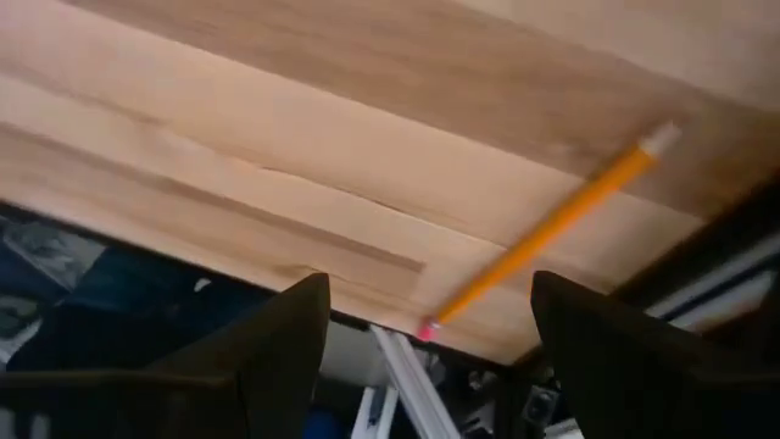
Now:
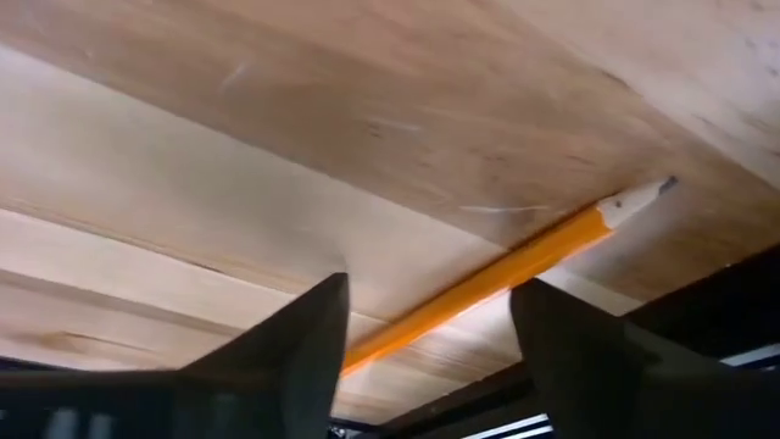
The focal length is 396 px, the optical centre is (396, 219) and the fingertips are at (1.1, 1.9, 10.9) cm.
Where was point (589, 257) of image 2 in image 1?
[645, 182]
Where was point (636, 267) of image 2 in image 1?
[684, 186]
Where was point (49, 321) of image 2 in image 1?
[300, 257]
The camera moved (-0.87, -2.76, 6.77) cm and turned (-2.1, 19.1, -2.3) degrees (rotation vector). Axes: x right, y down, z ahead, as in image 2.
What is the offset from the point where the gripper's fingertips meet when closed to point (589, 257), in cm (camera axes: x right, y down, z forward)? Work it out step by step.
In image 1: (645, 182)
Lens distortion: small
Corrected for the turn = (645, 182) rotated by (2.1, -19.1, 2.3) degrees = (490, 179)
Disparity in x = 490 - 589 = -99 px
Pixels from centre = 490 - 396 = 94 px
Depth = (focal length * move right - pixels from centre * move ahead) / disparity = (396 * (-0.87) - 94 * 6.77) / (-99) = (-344.52 - 636.38) / (-99) = -980.9 / (-99) = 9.9 cm
Right of the camera = (x - centre x) * depth / focal length = (589 - 396) * 9.9 / 396 = 4.8 cm
Down from the camera = (y - centre y) * depth / focal length = (257 - 219) * 9.9 / 396 = 0.9 cm
From the fingertips = (right, down, depth) - fingertips = (4.8, 0.9, 9.9) - (1.1, 1.9, 10.9) = (3.7, -1.0, -1.0) cm
Would closing now pinch that exact spot? maybe
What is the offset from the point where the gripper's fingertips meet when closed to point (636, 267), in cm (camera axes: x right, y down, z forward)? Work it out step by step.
In image 1: (684, 186)
Lens distortion: small
Corrected for the turn = (684, 186) rotated by (2.1, -19.1, 2.3) degrees = (518, 185)
Disparity in x = 518 - 636 = -118 px
Pixels from centre = 518 - 396 = 122 px
Depth = (focal length * move right - pixels from centre * move ahead) / disparity = (396 * (-0.87) - 122 * 6.77) / (-118) = (-344.52 - 825.94) / (-118) = -1170.46 / (-118) = 9.9 cm
Right of the camera = (x - centre x) * depth / focal length = (636 - 396) * 9.9 / 396 = 6.0 cm
Down from the camera = (y - centre y) * depth / focal length = (267 - 219) * 9.9 / 396 = 1.2 cm
From the fingertips = (right, down, depth) - fingertips = (6.0, 1.2, 9.9) - (1.1, 1.9, 10.9) = (4.9, -0.7, -1.0) cm
Would closing now pinch that exact spot? no
